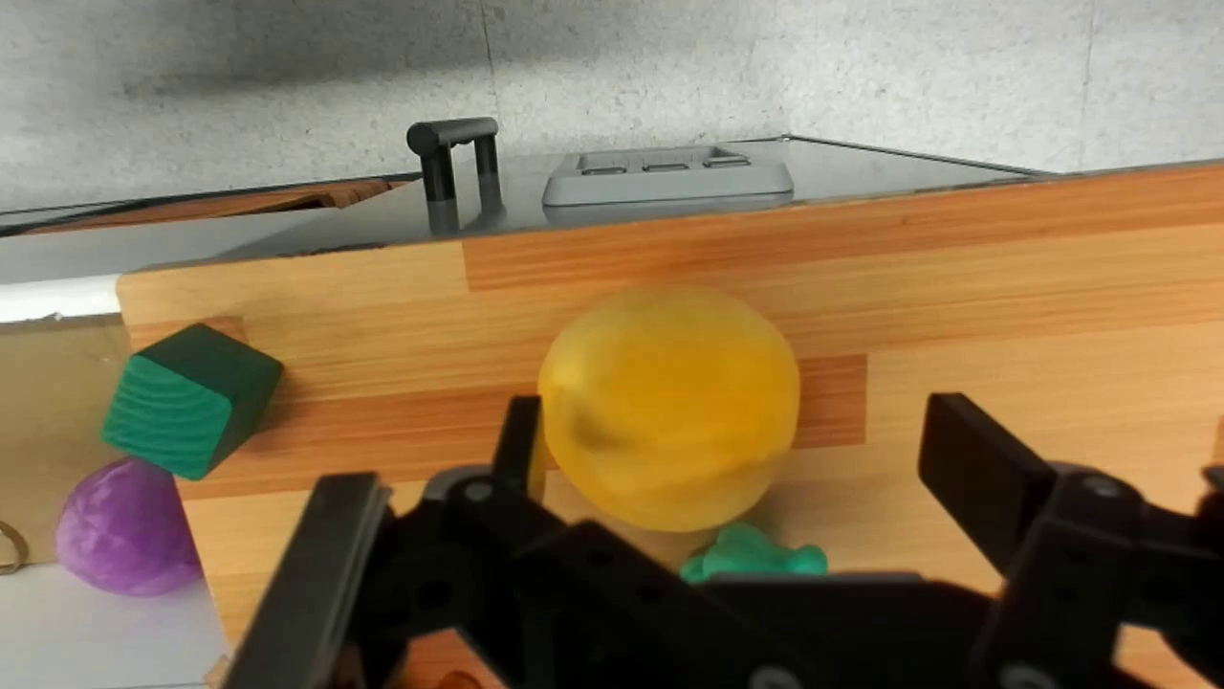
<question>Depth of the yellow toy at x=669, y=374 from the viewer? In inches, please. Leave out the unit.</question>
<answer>7.1</answer>
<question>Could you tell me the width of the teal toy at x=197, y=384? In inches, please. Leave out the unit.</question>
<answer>1.5</answer>
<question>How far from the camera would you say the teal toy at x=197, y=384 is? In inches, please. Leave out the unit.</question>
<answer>7.3</answer>
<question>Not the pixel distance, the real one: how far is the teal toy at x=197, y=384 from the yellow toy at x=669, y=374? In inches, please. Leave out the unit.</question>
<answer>4.9</answer>
